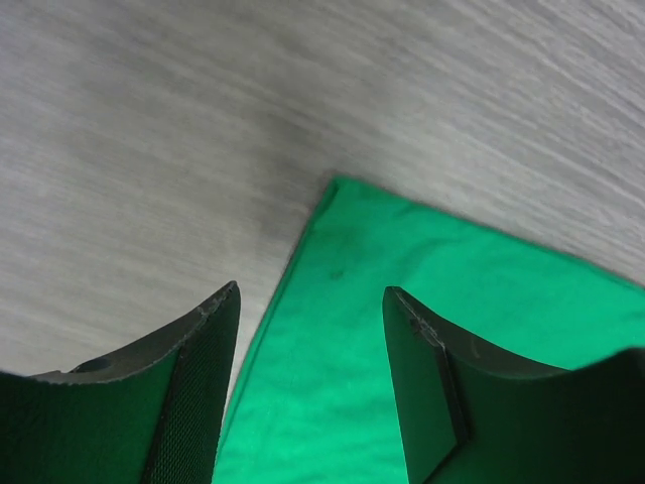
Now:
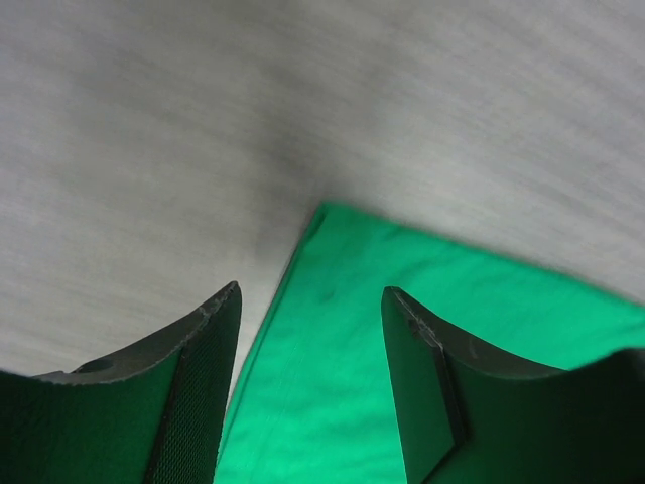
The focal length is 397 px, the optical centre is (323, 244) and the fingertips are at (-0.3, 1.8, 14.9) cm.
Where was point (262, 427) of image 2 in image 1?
[268, 406]
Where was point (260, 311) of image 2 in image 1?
[270, 286]
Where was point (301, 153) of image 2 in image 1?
[311, 128]
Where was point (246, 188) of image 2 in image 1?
[255, 163]
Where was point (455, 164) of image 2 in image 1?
[465, 143]
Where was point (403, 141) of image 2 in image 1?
[414, 119]
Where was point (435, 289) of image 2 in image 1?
[445, 270]
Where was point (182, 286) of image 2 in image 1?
[190, 262]
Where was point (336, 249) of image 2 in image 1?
[347, 226]
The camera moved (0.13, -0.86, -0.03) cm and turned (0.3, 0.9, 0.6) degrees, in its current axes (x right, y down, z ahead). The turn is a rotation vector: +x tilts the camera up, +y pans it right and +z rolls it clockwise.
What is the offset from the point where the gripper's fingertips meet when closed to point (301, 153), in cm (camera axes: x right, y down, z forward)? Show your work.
Match in image 1: (311, 128)
Lens distortion: small
Without the rotation = (311, 128) rotated by (-0.3, -0.9, -0.6) degrees = (304, 130)
Parallax in y = 130 - 153 = -23 px
Pixels from centre = 130 - 244 = -114 px
Depth = (focal length · move down - pixels from centre · move ahead) / parallax = (397 · (-0.86) - (-114) · (-0.03)) / (-23) = (-341.42 - 3.42) / (-23) = -344.84 / (-23) = 15.0 cm
Right of the camera = (x - centre x) · depth / focal length = (301 - 323) · 15.0 / 397 = -0.8 cm
Down from the camera = (y - centre y) · depth / focal length = (153 - 244) · 15.0 / 397 = -3.4 cm
Offset = (right, down, depth) - fingertips = (-0.8, -3.4, 15.0) - (-0.3, 1.8, 14.9) = (-0.5, -5.2, 0.1) cm
Is that point where the fingertips would close? no
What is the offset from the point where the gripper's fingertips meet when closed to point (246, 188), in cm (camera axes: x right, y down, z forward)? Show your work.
Match in image 1: (255, 163)
Lens distortion: small
Without the rotation = (255, 163) rotated by (-0.3, -0.9, -0.6) degrees = (248, 166)
Parallax in y = 166 - 188 = -22 px
Pixels from centre = 166 - 244 = -78 px
Depth = (focal length · move down - pixels from centre · move ahead) / parallax = (397 · (-0.86) - (-78) · (-0.03)) / (-22) = (-341.42 - 2.34) / (-22) = -343.76 / (-22) = 15.6 cm
Right of the camera = (x - centre x) · depth / focal length = (246 - 323) · 15.6 / 397 = -3.0 cm
Down from the camera = (y - centre y) · depth / focal length = (188 - 244) · 15.6 / 397 = -2.2 cm
Offset = (right, down, depth) - fingertips = (-3.0, -2.2, 15.6) - (-0.3, 1.8, 14.9) = (-2.7, -4.0, 0.7) cm
Is that point where the fingertips would close? no
